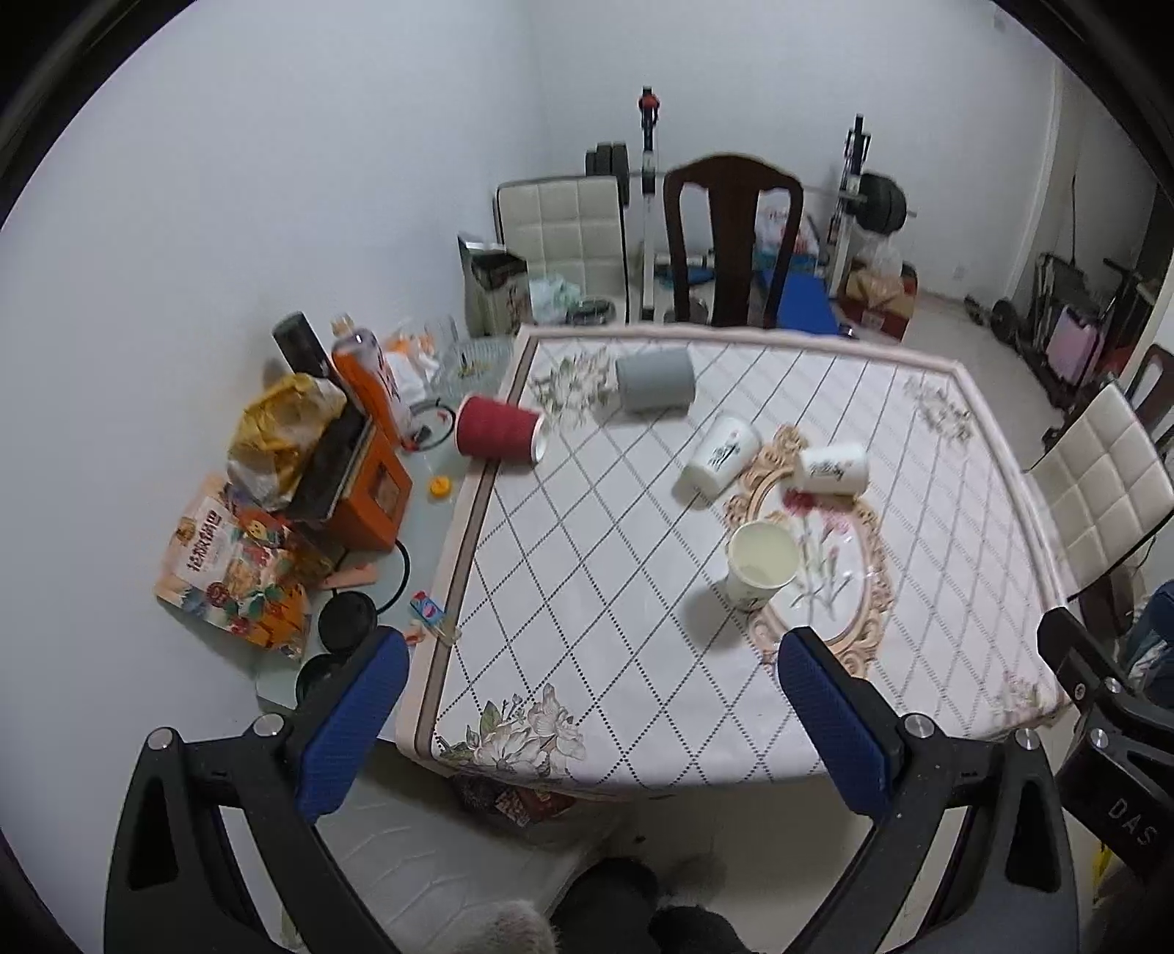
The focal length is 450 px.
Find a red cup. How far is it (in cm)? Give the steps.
Position in the image: (491, 428)
Opposite edges: (497, 458), (504, 404)
Apparent size = √((504 − 497)² + (458 − 404)²) = 54 px
Physical size ≈ 7.3 cm
Distance from the camera = focal length × physical size / apparent size = 450 × 7.3 / 54 = 60.8 cm
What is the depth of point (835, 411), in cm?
63.0
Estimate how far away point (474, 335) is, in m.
1.238
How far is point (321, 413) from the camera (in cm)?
51.9
